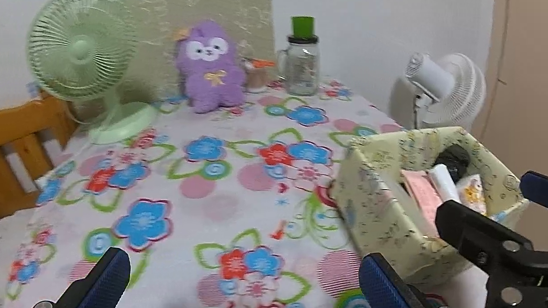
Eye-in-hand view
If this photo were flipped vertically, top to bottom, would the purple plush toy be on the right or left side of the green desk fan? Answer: Right.
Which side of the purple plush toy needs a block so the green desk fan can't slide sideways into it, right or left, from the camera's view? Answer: Left.
